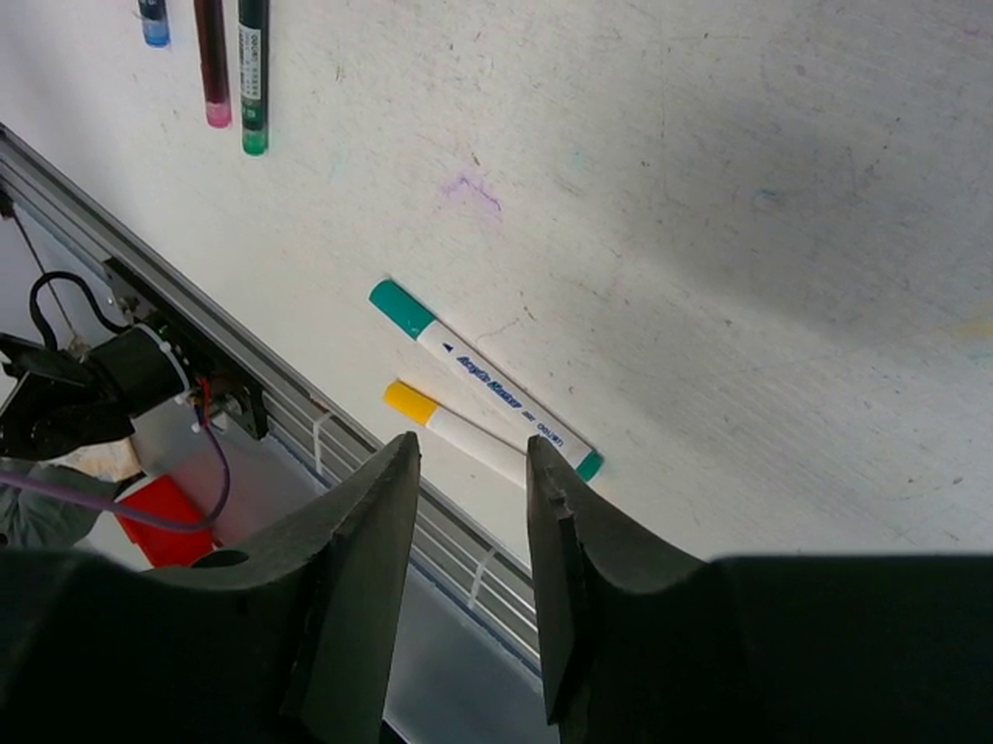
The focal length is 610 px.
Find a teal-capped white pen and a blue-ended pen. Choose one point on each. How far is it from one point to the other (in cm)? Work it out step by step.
Teal-capped white pen: pixel (391, 298), depth ≈ 26.3 cm
Blue-ended pen: pixel (152, 24), depth ≈ 26.9 cm
Offset across the image ≈ 16.5 cm
Depth offset = 26.9 − 26.3 = 0.6 cm
Distance = √(offset across the image² + depth offset²) = √(16.5² + 0.6²) = 16.5 cm
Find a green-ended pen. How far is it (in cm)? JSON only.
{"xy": [256, 117], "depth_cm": 25.8}
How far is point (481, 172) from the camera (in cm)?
20.4
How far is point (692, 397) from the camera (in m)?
0.20
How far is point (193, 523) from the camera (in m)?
0.83
